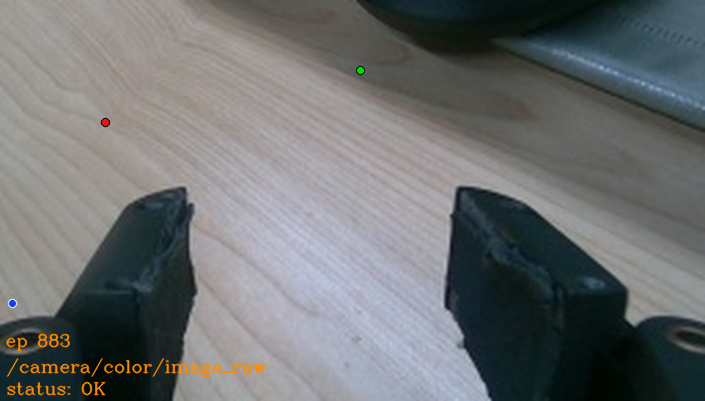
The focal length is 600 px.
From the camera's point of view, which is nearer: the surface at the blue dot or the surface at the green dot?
surface at the blue dot
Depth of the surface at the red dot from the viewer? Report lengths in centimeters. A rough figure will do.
23
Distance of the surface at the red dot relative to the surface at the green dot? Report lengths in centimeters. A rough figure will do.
10
